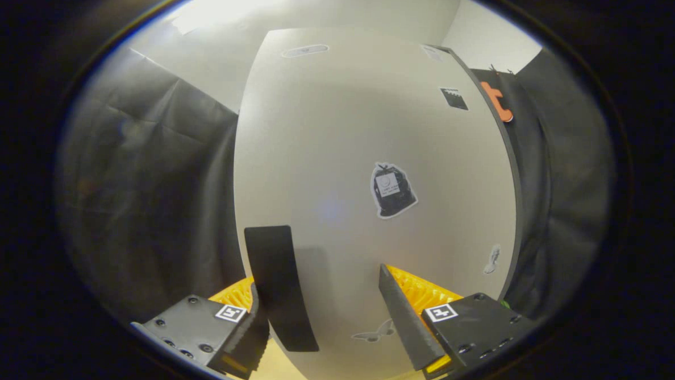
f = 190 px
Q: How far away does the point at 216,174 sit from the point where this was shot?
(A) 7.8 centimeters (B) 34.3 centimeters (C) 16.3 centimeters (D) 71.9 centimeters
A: (D)
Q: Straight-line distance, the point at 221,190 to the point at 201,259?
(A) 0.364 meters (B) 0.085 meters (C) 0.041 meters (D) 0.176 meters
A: (A)
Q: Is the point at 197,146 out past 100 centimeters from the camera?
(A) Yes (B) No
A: (B)
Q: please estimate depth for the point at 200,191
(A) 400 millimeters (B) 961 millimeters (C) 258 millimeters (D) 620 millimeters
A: (D)
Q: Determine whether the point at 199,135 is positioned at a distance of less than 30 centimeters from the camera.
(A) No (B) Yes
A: (A)
